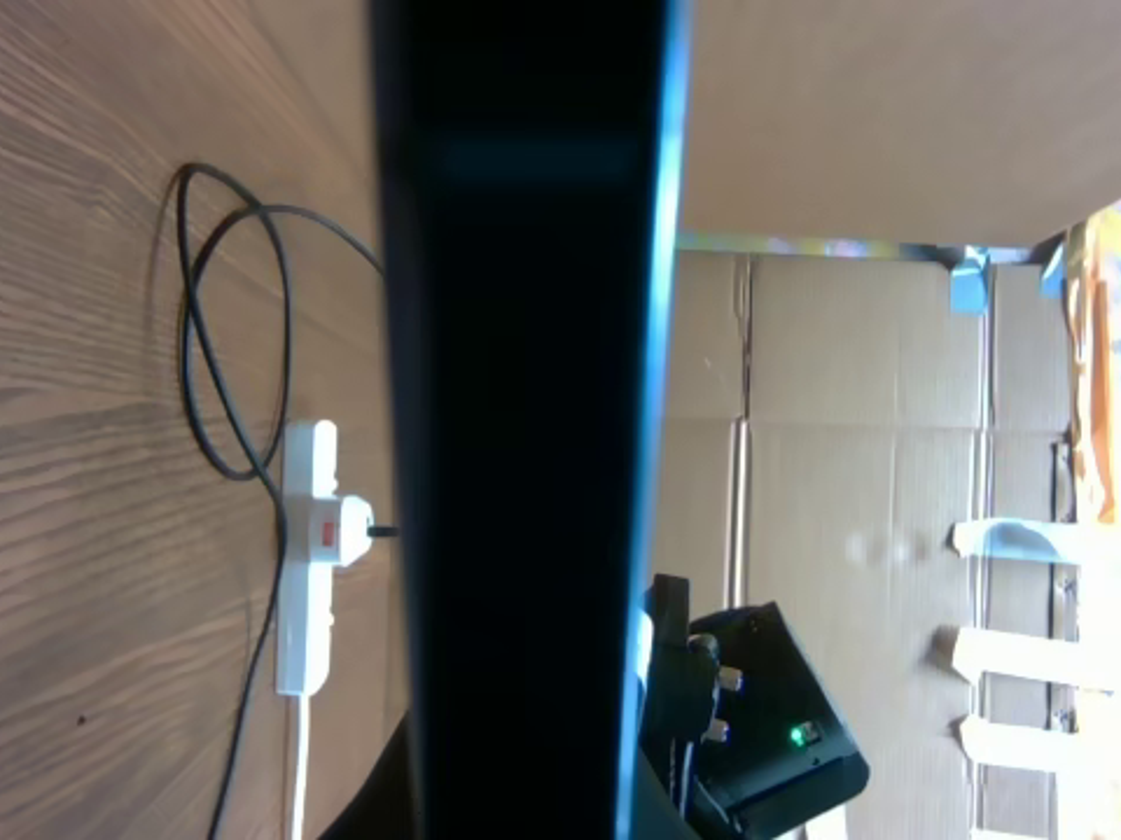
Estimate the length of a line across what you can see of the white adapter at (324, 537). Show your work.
Actual size ≈ 20.7 cm
Edges: (317, 690), (331, 422)
Size in the image = √((331 - 317)² + (690 - 422)²) = 268 px
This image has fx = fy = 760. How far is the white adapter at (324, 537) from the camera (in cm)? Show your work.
Depth = focal length · actual size / size in the image = 760 · 20.7 / 268 = 58.7 cm
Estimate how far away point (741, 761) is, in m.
0.251
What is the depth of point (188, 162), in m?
0.400
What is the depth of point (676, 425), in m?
0.961
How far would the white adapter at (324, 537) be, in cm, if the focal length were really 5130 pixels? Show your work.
Depth = focal length · actual size / size in the image = 5130 · 20.7 / 268 = 396.2 cm
